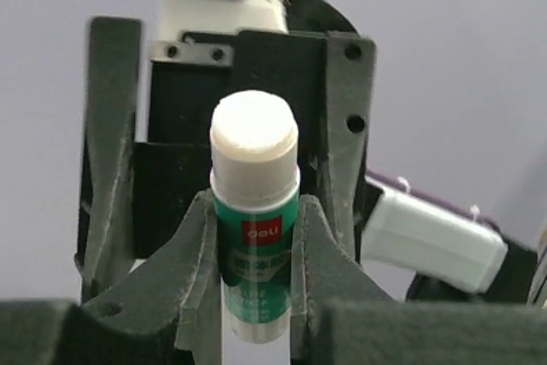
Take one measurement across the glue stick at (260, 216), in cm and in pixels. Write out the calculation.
Real size ≈ 1.8 cm
Endpoints: (217, 216), (296, 216)
Size in pixels = 296 - 217 = 79 px
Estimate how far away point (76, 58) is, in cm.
75.4
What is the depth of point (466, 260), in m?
0.46
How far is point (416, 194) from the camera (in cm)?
46.6
